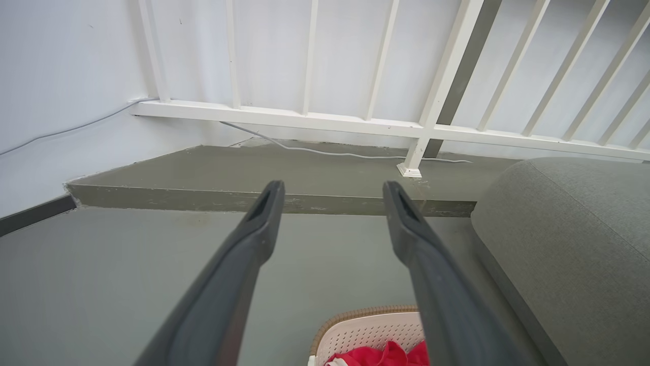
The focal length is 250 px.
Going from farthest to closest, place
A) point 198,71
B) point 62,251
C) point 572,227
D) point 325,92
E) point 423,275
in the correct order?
point 325,92 → point 198,71 → point 62,251 → point 572,227 → point 423,275

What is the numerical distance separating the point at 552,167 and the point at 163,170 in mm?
965

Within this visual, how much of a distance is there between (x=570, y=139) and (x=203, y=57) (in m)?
1.27

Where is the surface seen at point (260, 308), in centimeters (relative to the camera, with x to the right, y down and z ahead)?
(-13.1, 27.5, 50.3)

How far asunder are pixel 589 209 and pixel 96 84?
1043 millimetres

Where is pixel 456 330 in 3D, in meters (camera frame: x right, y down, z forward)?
(0.029, 0.034, 0.053)

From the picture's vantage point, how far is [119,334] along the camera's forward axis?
1.397 feet

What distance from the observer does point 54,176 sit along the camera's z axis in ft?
1.88

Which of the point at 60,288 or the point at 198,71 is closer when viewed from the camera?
the point at 60,288

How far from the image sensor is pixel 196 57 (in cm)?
70.0

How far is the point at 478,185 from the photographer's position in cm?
87.0

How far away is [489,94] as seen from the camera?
3.091 feet

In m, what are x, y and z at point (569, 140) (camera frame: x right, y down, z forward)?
(0.890, -0.124, 0.858)

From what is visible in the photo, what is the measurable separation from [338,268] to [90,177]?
0.70m

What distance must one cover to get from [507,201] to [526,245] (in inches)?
4.10

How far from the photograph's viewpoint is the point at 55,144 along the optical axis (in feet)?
1.79

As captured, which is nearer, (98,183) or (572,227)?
(572,227)

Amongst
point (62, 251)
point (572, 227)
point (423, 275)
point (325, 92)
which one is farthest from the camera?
point (325, 92)

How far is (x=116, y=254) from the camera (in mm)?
551

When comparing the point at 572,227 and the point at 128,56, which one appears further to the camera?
the point at 128,56

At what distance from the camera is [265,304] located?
0.51 m

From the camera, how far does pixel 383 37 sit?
0.63 meters

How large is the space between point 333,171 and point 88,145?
67.0 cm
